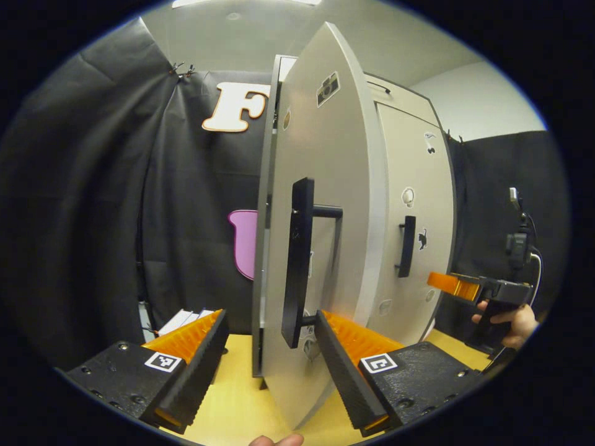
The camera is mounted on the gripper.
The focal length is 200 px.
Operator: How far off is the surface at column 139, row 186 from the surface at column 204, row 273?
A: 39.9 centimetres B: 124.0 centimetres C: 70.4 centimetres
Robot: A
Operator: For this image, determine the depth of the surface at column 405, row 202.
A: 26.4 centimetres B: 38.7 centimetres C: 56.8 centimetres
Robot: B
Operator: Guess how far the surface at column 399, row 272 is from the lens.
A: 20.5 centimetres B: 35.0 centimetres
Robot: B
Operator: Now determine: the surface at column 195, row 297 or the surface at column 139, row 186, which is farther from the camera?
A: the surface at column 139, row 186 B: the surface at column 195, row 297
Robot: B
